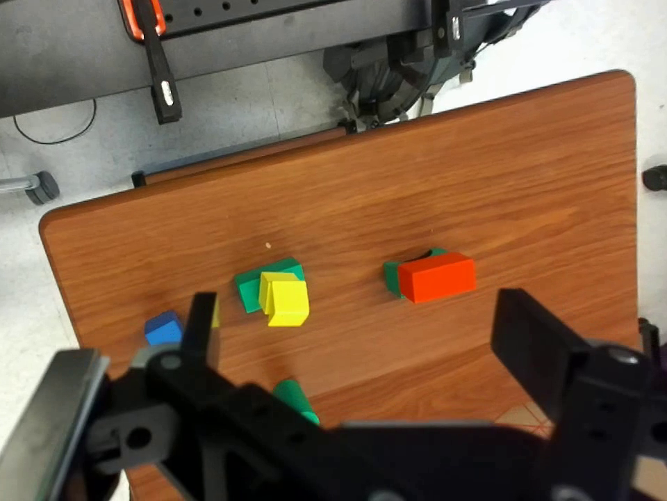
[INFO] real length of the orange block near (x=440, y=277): 2.8 inches
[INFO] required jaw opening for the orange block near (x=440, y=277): 1.6 inches
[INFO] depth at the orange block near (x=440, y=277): 18.7 inches
